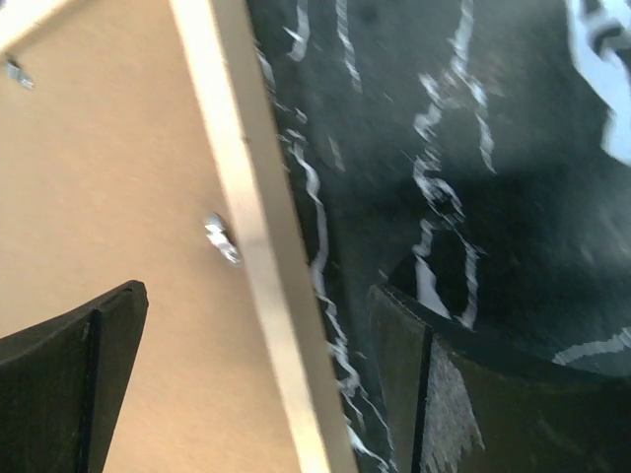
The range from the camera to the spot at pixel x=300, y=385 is 16.8 centimetres.
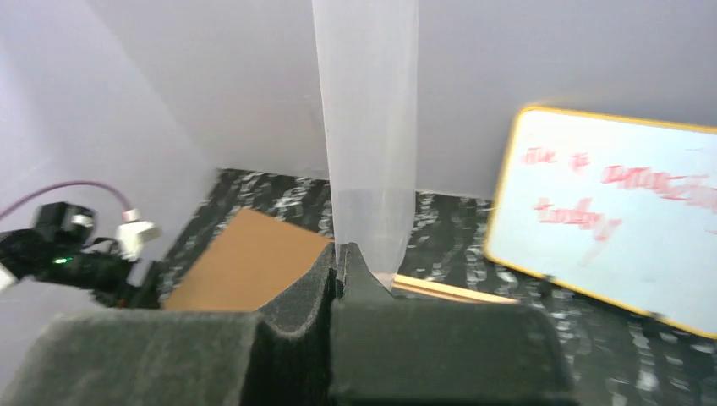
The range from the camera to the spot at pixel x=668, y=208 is 49.3 centimetres.
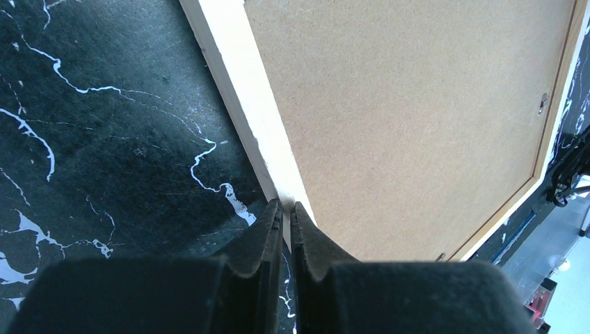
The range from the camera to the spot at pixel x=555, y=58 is 29.5 centimetres.
